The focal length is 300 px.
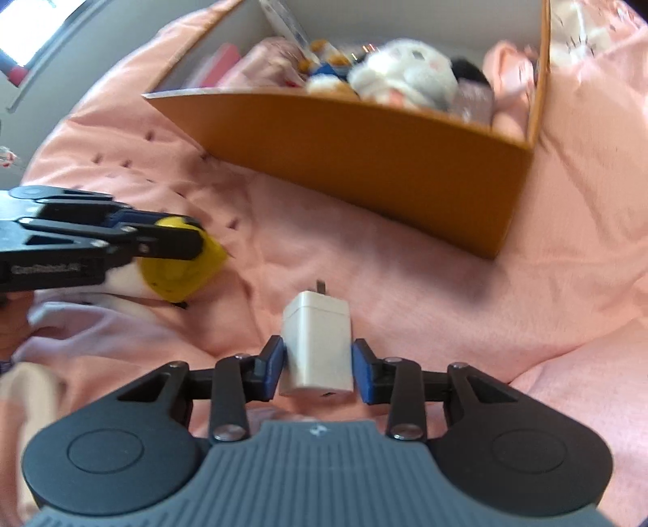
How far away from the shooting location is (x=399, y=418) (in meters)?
0.061

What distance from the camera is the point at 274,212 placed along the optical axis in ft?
0.828

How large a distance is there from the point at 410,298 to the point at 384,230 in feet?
0.168

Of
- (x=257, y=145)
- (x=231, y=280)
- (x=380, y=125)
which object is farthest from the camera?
(x=231, y=280)

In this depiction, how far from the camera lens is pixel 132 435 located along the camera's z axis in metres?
0.048

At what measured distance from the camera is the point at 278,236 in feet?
0.794

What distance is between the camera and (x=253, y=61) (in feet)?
0.643

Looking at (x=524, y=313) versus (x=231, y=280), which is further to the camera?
(x=231, y=280)

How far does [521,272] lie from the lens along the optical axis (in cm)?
14.7

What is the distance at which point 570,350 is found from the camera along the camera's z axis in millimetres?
116

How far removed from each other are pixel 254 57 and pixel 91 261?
197mm

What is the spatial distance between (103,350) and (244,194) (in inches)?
7.56

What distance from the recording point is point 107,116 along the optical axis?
0.247 metres

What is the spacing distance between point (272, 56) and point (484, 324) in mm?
250

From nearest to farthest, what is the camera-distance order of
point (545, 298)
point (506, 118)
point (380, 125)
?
point (380, 125) → point (545, 298) → point (506, 118)

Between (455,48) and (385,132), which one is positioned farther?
(455,48)

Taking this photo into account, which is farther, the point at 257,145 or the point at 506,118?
the point at 257,145

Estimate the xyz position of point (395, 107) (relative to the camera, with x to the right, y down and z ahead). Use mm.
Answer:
(27, -58, 93)

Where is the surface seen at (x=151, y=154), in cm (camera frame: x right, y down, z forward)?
(-17.7, -12.4, 26.8)

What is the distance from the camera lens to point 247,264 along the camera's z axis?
0.824 feet

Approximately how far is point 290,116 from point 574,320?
0.611 ft

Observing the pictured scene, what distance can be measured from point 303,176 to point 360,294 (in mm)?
101

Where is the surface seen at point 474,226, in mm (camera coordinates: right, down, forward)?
(80, -23, 141)
